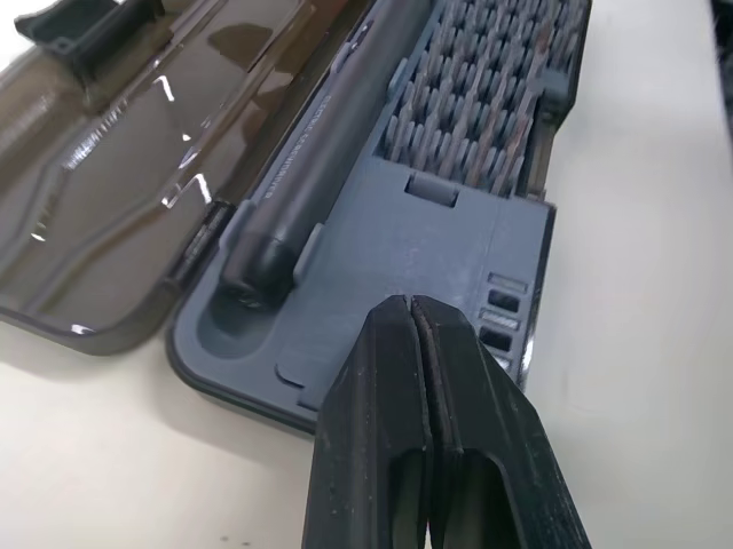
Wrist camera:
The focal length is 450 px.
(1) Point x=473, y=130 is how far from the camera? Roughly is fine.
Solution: Approx. 14 cm.
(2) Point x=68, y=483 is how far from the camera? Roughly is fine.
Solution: Approx. 9 cm.
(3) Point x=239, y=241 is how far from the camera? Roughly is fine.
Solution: Approx. 10 cm.
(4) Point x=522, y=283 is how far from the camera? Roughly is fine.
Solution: Approx. 11 cm.
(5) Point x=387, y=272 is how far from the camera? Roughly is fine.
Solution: Approx. 11 cm.
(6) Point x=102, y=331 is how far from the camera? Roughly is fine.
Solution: Approx. 11 cm.
